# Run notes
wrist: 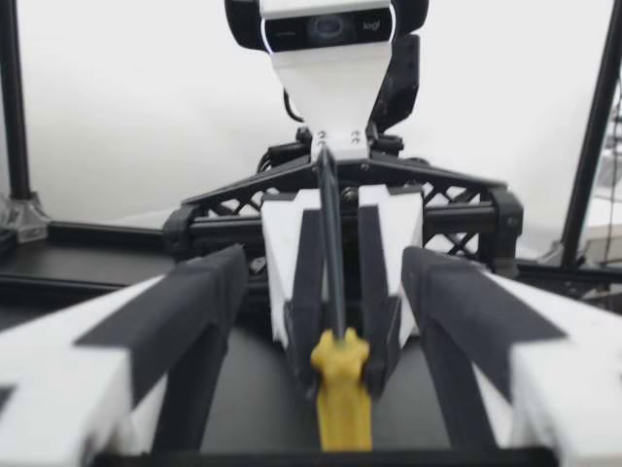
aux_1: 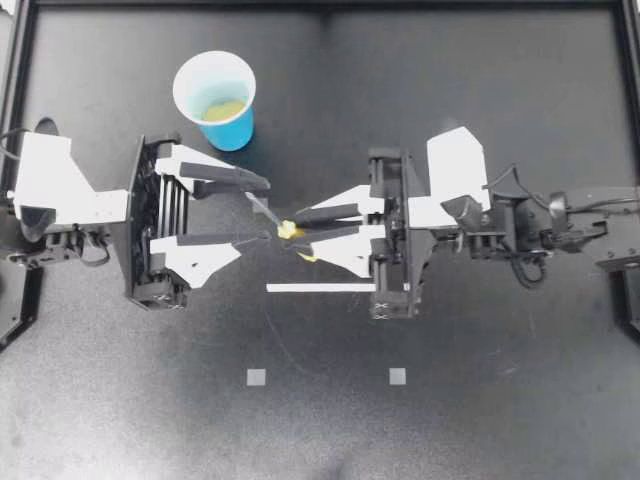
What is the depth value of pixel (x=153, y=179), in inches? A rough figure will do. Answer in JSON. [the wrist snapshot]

{"answer_in": 34}

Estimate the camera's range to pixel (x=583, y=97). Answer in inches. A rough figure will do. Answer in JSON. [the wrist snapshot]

{"answer_in": 31}

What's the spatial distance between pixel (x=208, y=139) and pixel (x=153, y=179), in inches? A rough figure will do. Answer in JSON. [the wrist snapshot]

{"answer_in": 4}

